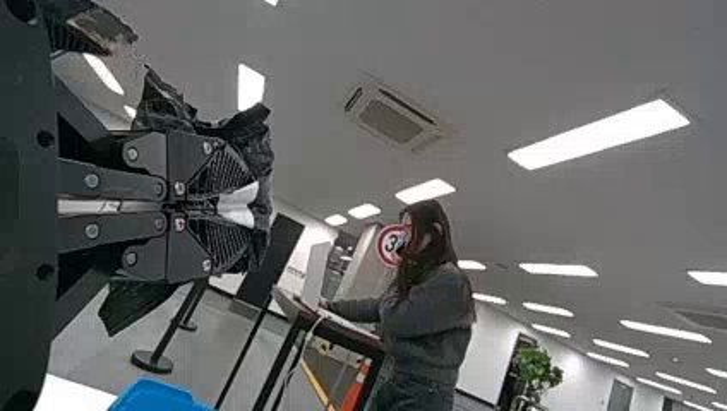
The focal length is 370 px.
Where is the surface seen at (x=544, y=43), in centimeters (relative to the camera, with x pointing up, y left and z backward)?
(92.1, -100.7, -211.7)

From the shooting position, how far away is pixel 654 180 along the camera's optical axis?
9.064 ft

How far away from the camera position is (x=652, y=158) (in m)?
2.57

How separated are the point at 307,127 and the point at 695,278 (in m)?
4.39

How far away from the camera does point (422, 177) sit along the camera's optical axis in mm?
4372

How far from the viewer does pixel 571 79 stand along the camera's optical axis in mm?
2261

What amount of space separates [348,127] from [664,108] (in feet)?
8.89

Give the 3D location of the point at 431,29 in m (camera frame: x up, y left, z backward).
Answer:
(1.118, -0.401, -2.377)

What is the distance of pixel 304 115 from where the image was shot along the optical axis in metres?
4.16

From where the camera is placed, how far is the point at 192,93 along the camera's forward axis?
4.79m

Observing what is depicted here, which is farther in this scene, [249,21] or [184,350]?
[184,350]

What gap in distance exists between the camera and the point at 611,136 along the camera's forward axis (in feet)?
8.18

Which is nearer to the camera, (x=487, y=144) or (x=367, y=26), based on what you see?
(x=367, y=26)

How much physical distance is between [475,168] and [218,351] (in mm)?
3452

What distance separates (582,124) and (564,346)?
6.30 m

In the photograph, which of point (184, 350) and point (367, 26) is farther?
point (184, 350)

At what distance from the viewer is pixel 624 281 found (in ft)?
14.90
